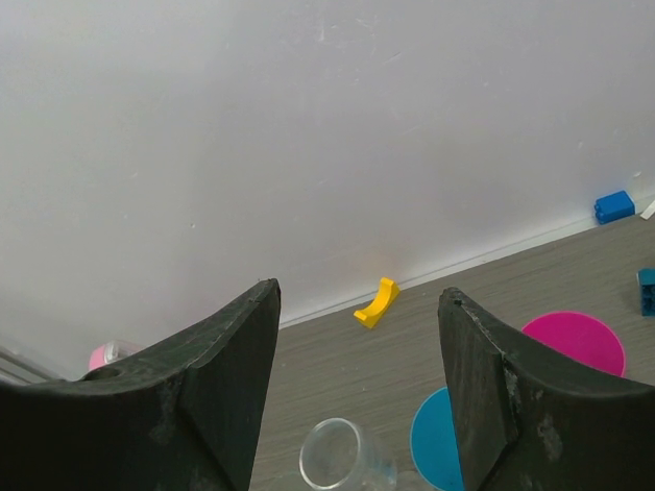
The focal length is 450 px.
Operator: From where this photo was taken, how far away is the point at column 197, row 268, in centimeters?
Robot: Around 70.1 centimeters.
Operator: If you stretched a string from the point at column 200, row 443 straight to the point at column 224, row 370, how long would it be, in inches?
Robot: Best guess: 0.6 inches.
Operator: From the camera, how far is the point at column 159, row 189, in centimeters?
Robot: 60.2 centimeters or so.
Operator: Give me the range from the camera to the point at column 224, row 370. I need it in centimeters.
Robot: It's roughly 9.5 centimeters from the lens.
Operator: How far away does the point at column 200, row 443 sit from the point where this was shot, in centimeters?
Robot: 8.3 centimeters or so.
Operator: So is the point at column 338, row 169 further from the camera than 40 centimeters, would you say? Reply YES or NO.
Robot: YES
